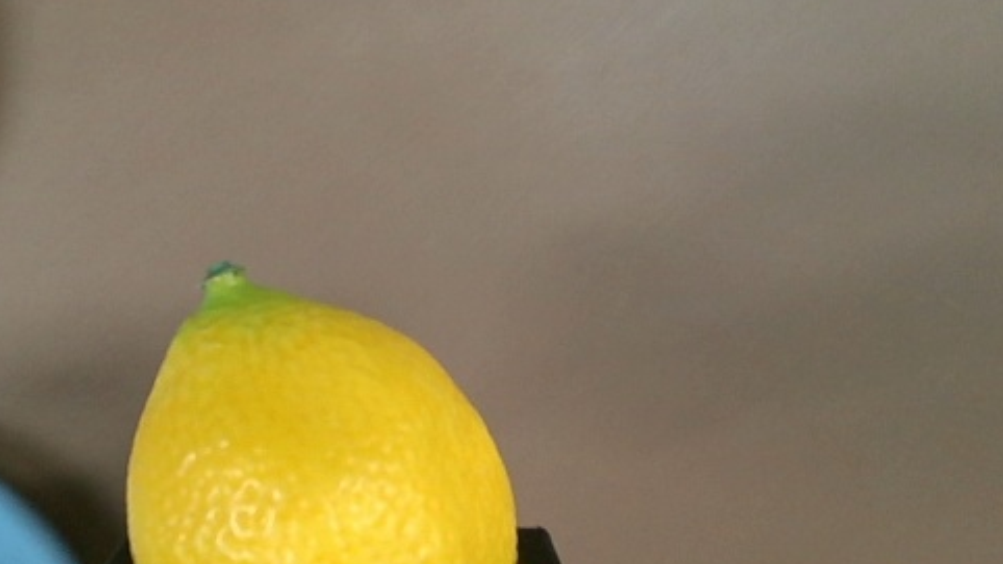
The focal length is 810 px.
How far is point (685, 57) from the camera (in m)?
0.31
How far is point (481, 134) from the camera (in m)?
0.31
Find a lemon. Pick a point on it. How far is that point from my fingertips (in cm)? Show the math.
Where the fingertips would meet: pixel (339, 556), depth ≈ 16.4 cm
Lemon: pixel (325, 515), depth ≈ 11.9 cm
Forward = object depth - fingertip depth = 11.9 - 16.4 = -4.5 cm
Right of the fingertips ≈ 0.1 cm
Down from the fingertips ≈ -2.2 cm
Total distance = sqrt(forward^2 + right^2 + down^2) = sqrt((-4.5)^2 + 0.1^2 + (-2.2)^2) = 5.0 cm
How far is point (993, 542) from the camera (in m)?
0.33
